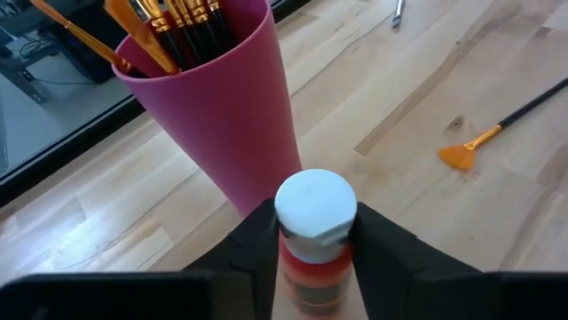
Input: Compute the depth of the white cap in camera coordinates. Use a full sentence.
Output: The camera's distance to the white cap comes out to 95 millimeters.
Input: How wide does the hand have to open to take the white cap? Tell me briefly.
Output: Edge to edge, the white cap spans 25 millimeters.
